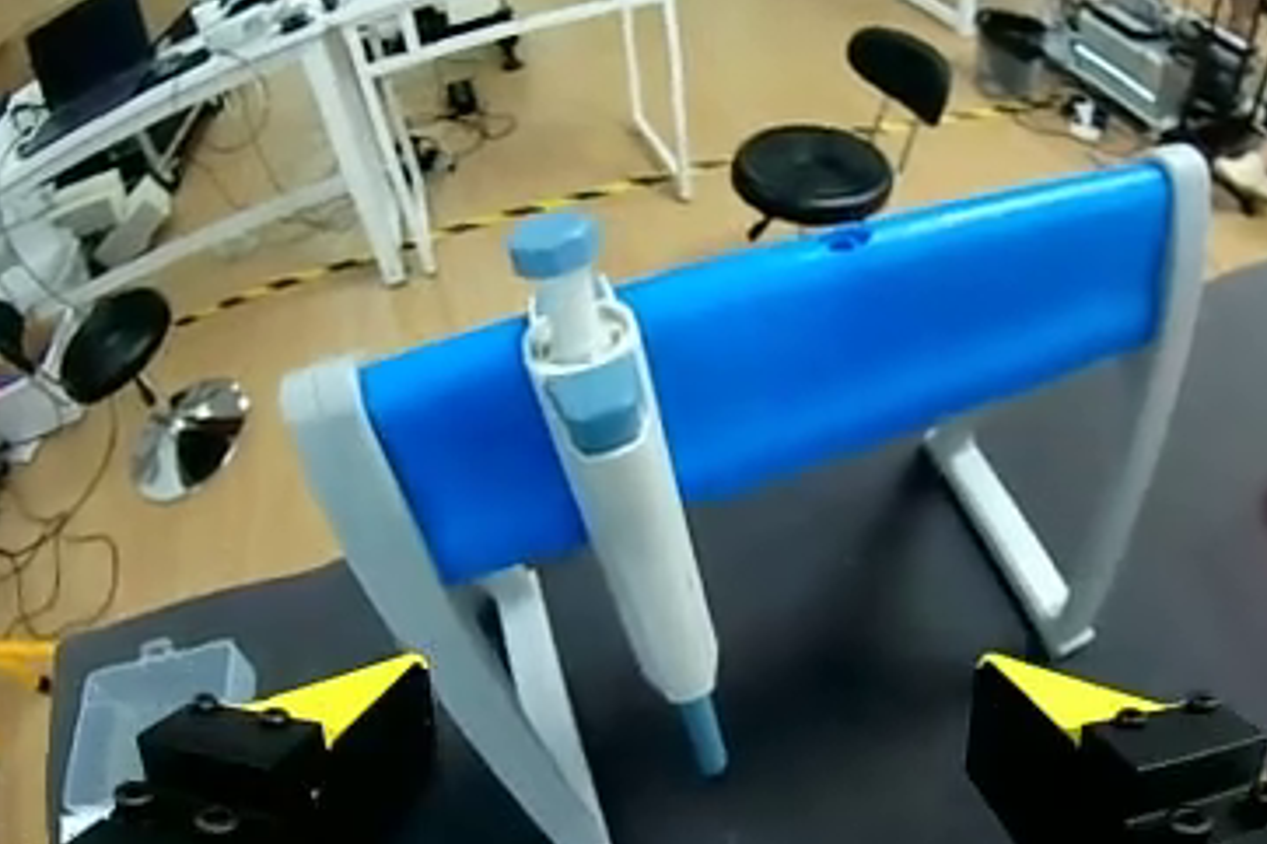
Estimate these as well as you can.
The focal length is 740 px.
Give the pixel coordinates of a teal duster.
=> no teal duster in view
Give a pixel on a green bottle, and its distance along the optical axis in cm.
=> not in this picture
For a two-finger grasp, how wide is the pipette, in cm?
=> 2.3 centimetres
